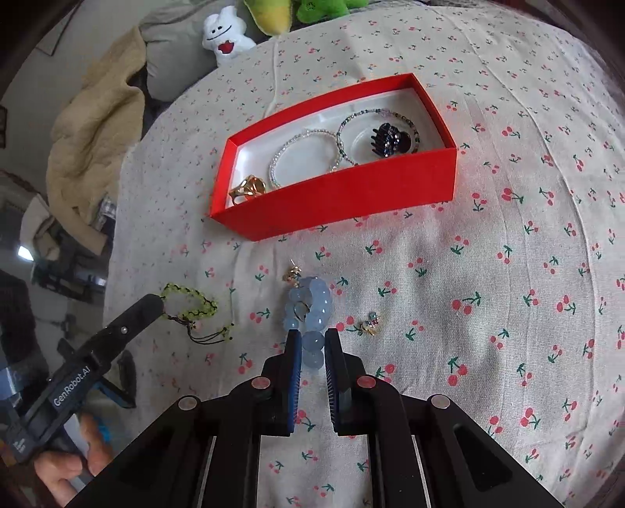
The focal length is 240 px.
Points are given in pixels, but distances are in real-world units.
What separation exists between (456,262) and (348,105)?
5.77 inches

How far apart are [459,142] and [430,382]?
0.611ft

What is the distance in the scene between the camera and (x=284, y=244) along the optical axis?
20.1 centimetres

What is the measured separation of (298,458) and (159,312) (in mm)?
147

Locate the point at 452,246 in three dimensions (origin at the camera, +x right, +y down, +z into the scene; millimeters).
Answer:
(90, -18, 137)

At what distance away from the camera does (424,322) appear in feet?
0.454

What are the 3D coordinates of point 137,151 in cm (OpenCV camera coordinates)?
(-49.2, -34.3, 47.0)

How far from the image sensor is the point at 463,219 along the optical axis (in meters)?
0.139

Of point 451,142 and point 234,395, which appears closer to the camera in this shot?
point 234,395

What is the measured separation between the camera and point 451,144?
10.4cm

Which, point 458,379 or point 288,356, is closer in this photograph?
point 288,356

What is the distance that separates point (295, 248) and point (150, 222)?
30.0 centimetres

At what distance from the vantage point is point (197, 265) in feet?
0.758

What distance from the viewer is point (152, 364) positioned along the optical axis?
23.6 centimetres

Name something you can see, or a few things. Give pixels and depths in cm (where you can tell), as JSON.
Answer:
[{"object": "blue bead bracelet", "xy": [310, 301]}, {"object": "red box", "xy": [351, 199], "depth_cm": 15.5}, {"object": "green bead bracelet", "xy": [187, 303]}, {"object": "beige blanket", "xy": [93, 129]}]

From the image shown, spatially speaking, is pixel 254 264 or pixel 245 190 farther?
pixel 254 264

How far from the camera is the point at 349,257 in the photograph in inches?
6.71

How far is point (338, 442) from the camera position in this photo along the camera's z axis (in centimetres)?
13.1
